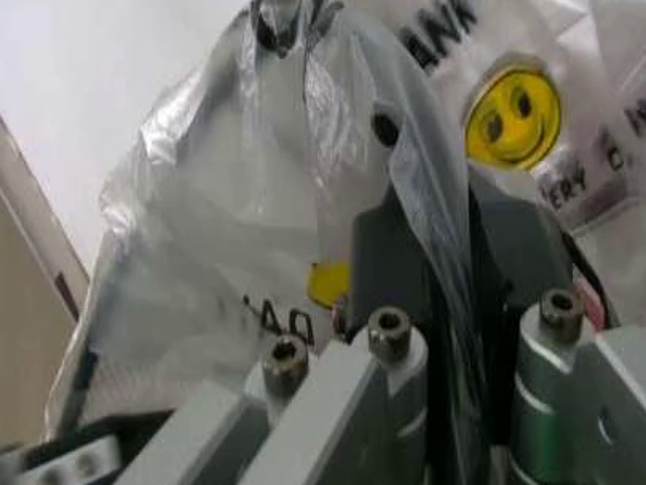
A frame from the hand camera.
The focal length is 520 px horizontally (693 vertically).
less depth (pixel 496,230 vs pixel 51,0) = Pixel 496,230
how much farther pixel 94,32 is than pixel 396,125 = 602 millimeters
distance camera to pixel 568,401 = 86 millimeters
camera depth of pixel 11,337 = 1922 millimeters
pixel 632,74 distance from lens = 312 millimeters
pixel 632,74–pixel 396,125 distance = 275 millimeters
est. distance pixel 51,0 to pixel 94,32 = 90 millimeters
